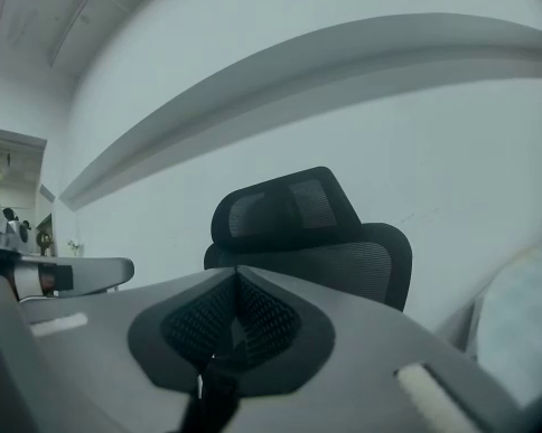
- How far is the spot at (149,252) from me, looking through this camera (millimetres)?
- About 641mm from the camera.
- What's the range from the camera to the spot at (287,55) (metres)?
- Maybe 0.342m.
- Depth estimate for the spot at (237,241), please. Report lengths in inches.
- Maybe 18.2in.
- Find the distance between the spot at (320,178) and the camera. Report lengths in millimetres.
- Somewhere near 358mm.
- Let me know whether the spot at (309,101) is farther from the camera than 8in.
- Yes.
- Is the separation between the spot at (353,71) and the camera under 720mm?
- Yes.
